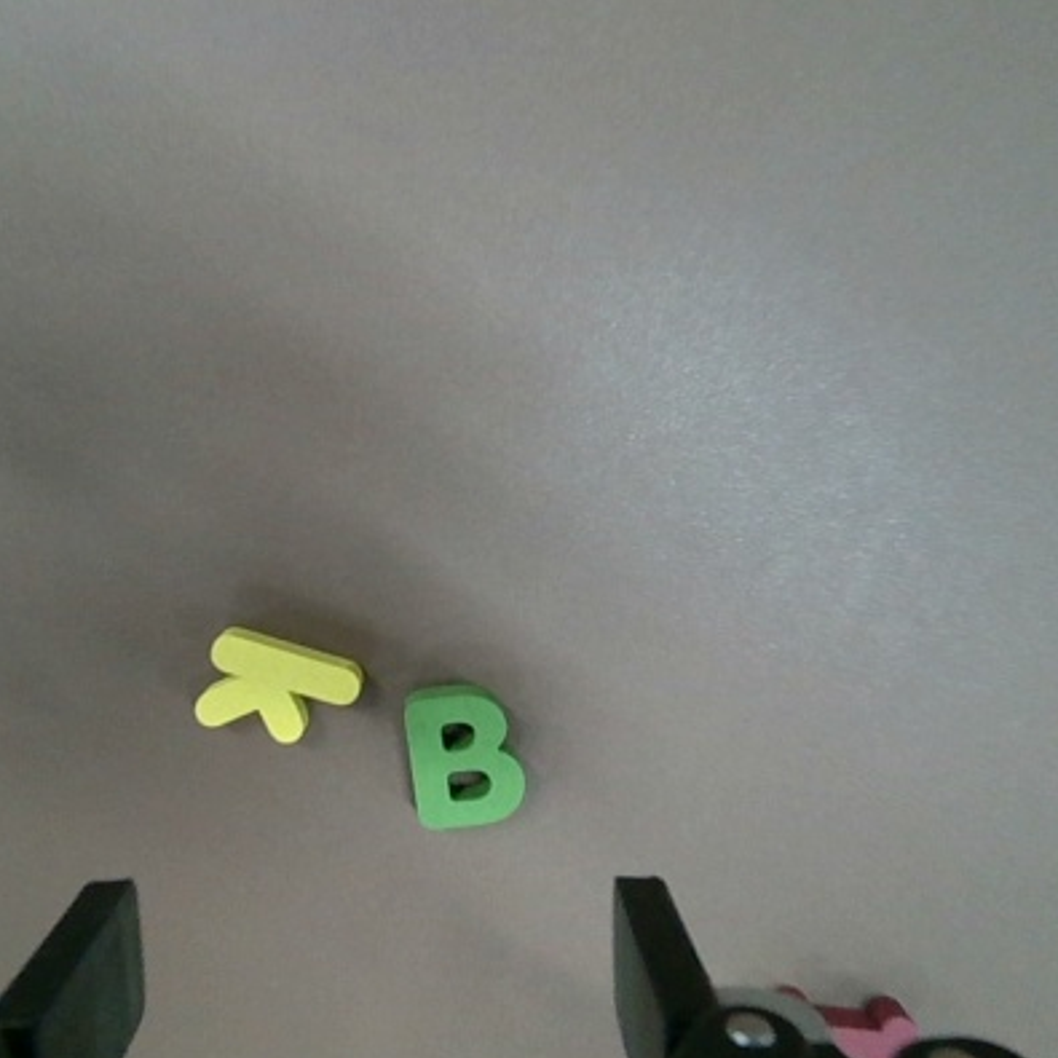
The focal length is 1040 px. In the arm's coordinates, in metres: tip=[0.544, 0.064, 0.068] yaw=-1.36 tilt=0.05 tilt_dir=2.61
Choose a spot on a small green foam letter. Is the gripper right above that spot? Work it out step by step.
Small green foam letter: pixel (467, 775)
Spot straight below the gripper: (403, 759)
Error right in the picture ≈ 0.014 m
Error up in the picture ≈ -0.006 m
Picture right, in the arm's axes = (cos(yaw), sin(yaw)) = (cos(-1.36), sin(-1.36)) = (0.209, -0.978)
Picture up, in the arm's axes = (-sin(yaw), cos(yaw)) = (0.978, 0.209)
Move = error right × picture right + error up × picture up = 0.014 × (0.209, -0.978) + (-0.006) × (0.978, 0.209) = (-0.003, -0.015) m
Goal = tip + move = (0.544, 0.064) + (-0.003, -0.015) = (0.541, 0.049) m
Length of the move = √((-0.003)² + (-0.015)²) = 0.015 m
Lined up (within 0.02 m)? 0.015 < 0.02, so yes
